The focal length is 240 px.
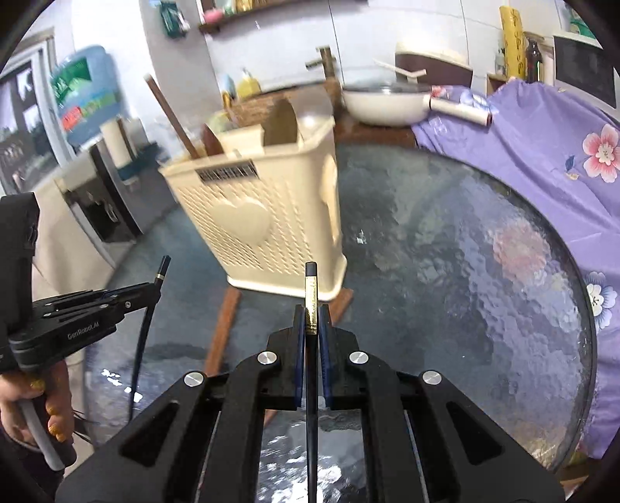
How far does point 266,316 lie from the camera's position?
233 millimetres

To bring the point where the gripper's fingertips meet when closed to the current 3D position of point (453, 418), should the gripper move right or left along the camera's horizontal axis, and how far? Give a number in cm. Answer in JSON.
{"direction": "right", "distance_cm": 4.1}

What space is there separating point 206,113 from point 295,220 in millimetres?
999

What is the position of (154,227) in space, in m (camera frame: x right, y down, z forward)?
(-0.338, -0.049, 0.436)

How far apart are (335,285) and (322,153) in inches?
5.25

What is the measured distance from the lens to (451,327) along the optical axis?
7.21 inches

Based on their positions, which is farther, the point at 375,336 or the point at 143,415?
the point at 375,336

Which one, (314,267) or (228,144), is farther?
(228,144)

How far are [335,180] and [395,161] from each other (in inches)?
12.51

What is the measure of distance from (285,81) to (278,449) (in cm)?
117.1

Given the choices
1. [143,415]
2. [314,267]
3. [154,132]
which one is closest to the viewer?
[143,415]

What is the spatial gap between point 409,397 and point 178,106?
100.9 centimetres

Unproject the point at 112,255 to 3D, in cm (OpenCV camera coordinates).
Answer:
(-91.6, 2.5, 83.0)

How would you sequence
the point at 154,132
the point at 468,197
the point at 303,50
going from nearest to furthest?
the point at 468,197, the point at 154,132, the point at 303,50

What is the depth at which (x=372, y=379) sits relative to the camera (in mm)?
64

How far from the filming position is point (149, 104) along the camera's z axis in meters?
0.612

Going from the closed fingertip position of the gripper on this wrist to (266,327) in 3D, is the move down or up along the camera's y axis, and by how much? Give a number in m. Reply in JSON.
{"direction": "down", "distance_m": 0.040}

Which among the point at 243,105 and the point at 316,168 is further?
the point at 243,105

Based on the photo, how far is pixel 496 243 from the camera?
0.237m

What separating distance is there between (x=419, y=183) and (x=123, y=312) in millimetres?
431

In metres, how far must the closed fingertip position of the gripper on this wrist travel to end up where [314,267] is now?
0.027

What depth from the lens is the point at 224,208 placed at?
0.178 metres

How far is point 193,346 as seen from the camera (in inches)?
8.59

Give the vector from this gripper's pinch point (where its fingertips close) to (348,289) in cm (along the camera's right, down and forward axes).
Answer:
(3.7, 0.3, 10.3)

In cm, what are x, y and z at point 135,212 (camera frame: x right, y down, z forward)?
(-65.4, -13.9, 71.2)

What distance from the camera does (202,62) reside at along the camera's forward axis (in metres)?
0.746

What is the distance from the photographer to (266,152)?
0.436ft
